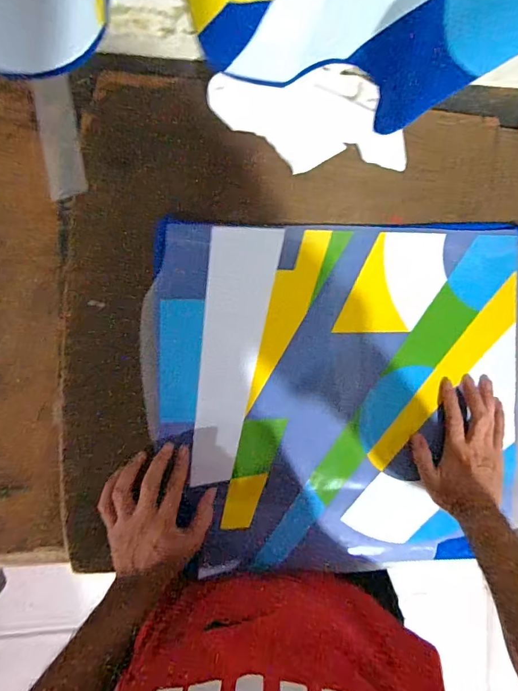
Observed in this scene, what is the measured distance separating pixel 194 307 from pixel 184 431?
0.496 feet

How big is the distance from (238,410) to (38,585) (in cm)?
127.7

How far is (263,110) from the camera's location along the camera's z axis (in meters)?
0.484

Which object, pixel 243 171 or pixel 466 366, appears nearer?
pixel 243 171

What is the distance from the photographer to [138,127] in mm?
481

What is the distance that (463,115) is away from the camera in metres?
0.522

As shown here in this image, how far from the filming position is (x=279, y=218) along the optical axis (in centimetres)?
51.6

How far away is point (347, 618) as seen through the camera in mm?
533

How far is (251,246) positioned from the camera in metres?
0.505

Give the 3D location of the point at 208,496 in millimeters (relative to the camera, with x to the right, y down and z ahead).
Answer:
(-62, 182, 524)

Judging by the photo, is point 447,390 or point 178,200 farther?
point 447,390

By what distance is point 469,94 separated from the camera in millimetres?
588

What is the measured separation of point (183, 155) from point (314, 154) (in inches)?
6.56

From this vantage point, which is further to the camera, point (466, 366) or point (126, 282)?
point (466, 366)

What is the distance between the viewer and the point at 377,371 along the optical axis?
0.550 m

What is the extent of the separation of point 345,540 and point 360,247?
382 mm

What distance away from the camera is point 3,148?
0.471 m

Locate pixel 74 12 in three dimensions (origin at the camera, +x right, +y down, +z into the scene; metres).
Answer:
(-0.102, -0.185, 0.212)

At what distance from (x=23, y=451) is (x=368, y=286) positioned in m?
0.474

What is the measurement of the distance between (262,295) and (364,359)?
162mm

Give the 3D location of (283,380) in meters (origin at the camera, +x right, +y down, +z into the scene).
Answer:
(0.032, 0.043, 0.533)
